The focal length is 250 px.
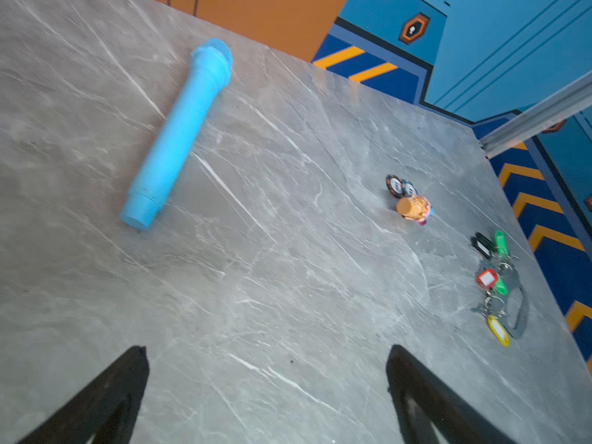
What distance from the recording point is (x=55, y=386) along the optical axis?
0.15 metres

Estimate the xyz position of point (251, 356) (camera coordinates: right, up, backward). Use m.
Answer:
(-0.042, -0.115, -0.226)

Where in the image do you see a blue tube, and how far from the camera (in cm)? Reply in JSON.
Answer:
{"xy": [177, 134], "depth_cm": 22.9}

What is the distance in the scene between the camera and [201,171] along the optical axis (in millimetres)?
265

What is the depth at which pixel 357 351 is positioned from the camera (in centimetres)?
28.6

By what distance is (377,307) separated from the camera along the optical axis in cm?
32.2

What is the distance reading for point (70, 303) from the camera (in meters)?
0.17

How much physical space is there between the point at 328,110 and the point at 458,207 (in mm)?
309

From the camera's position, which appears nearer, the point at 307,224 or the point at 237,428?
the point at 237,428

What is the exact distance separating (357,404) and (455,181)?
1.513 ft

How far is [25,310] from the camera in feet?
0.51

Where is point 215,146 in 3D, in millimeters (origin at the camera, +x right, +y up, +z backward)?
(-97, 84, -285)

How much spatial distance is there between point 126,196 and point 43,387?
0.469ft

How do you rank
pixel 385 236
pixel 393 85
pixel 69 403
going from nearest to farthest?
pixel 69 403 → pixel 385 236 → pixel 393 85

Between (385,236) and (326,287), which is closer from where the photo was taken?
(326,287)

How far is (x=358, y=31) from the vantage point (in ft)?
1.38

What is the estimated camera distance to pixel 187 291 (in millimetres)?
216

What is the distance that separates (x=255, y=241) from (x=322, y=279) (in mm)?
89
